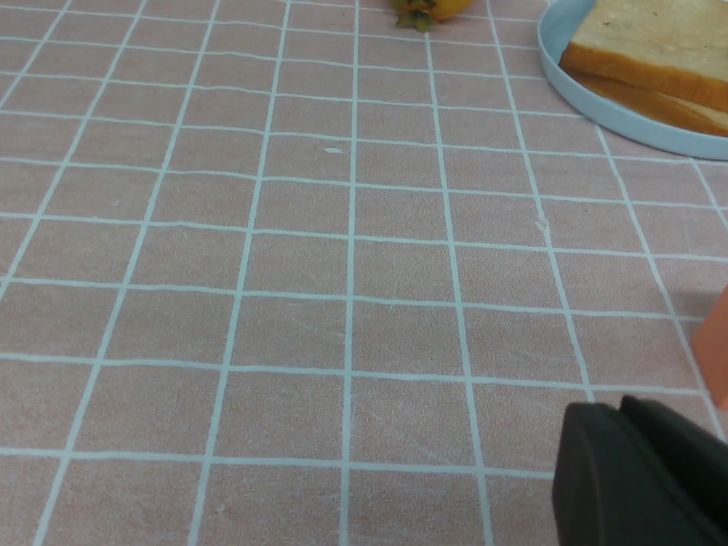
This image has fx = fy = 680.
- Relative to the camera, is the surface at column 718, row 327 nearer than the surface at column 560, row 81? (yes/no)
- yes
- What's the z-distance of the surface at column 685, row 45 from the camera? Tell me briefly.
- Its depth is about 41.0 centimeters.
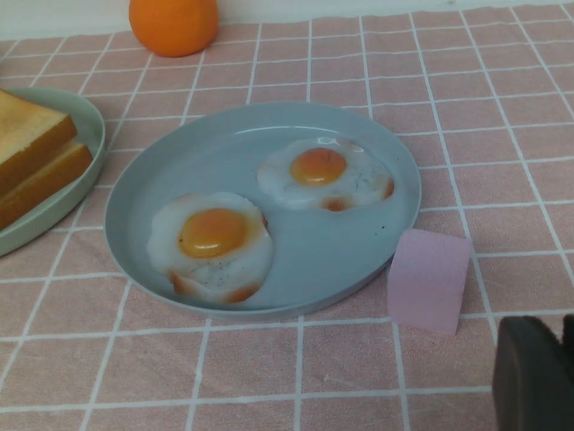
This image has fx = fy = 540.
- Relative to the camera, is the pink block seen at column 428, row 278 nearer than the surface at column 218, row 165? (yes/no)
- yes
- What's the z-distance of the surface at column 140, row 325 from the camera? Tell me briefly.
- Its depth is about 28.5 centimeters.
